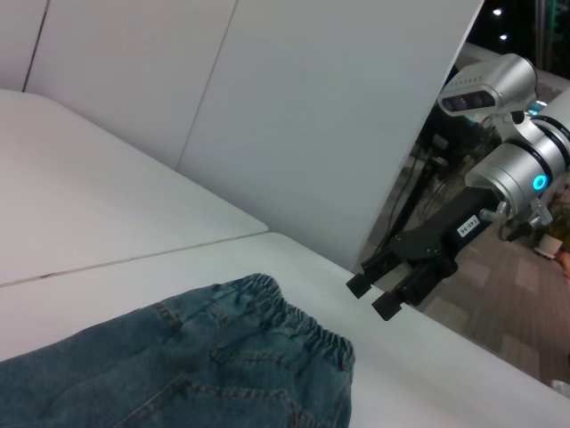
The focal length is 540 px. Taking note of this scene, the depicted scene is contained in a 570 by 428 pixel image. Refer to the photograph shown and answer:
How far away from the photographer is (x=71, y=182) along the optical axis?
72.3 cm

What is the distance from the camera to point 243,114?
0.943 m

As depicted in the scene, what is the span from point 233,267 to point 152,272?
0.420ft

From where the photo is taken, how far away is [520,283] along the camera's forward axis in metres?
4.178

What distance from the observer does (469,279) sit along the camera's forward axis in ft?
11.983

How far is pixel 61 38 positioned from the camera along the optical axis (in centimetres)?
106.3

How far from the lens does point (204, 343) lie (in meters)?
0.448

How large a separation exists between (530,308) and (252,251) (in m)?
3.358

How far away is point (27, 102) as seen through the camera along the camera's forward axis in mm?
1010

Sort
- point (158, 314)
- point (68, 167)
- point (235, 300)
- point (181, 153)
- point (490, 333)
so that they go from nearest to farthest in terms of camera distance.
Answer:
point (158, 314) → point (235, 300) → point (68, 167) → point (181, 153) → point (490, 333)

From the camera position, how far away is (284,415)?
40.2cm

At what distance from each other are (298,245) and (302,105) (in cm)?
23.3

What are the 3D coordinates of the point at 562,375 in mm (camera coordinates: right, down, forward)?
(1394, 783, 2693)

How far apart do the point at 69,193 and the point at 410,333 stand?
470 mm

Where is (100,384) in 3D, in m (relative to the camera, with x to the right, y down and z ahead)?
(-0.119, 0.112, 0.364)

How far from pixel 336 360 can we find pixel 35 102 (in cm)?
81.7

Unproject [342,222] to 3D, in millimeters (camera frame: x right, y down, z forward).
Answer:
(104, 9, 888)

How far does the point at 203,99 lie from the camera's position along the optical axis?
97.3cm

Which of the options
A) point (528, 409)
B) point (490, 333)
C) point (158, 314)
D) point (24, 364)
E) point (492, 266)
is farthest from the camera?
point (492, 266)

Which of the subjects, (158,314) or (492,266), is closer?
(158,314)

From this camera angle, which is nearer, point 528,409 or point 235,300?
point 235,300

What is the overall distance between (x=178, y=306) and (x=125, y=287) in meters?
0.080
